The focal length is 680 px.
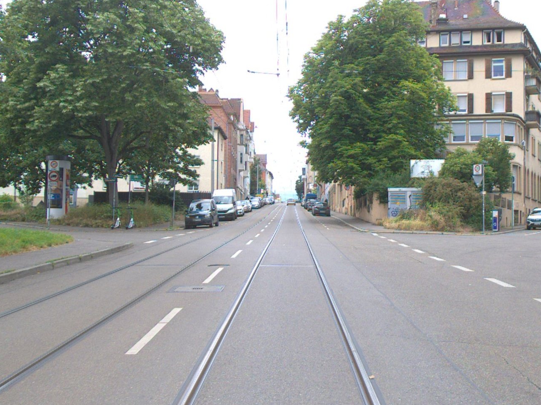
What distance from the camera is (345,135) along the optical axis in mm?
53999

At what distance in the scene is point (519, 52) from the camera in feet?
210

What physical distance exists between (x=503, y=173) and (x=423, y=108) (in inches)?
305

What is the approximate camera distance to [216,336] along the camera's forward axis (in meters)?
7.84

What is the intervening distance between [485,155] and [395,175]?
731 cm

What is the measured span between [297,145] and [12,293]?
4887 centimetres

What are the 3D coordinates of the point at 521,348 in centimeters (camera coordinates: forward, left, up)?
(755, -284, -158)

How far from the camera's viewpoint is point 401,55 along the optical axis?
171 ft

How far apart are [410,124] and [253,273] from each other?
128ft

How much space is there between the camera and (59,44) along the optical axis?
124ft

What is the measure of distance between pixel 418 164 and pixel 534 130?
2889cm

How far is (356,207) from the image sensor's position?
6128cm

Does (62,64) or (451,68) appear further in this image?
(451,68)

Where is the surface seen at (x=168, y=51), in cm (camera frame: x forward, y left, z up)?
(3953, 586, 832)

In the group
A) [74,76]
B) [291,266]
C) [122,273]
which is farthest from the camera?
[74,76]

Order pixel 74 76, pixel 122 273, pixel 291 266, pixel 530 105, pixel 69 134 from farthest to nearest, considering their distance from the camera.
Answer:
1. pixel 530 105
2. pixel 69 134
3. pixel 74 76
4. pixel 291 266
5. pixel 122 273

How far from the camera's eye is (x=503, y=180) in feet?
166

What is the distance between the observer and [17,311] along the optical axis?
32.0 feet

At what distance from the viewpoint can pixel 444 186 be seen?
42.9 metres

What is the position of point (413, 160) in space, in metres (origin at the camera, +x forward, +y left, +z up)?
(48.36, -10.31, 2.93)

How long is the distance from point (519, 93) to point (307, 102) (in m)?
22.4

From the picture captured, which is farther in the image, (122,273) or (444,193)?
(444,193)

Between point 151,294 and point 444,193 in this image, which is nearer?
point 151,294
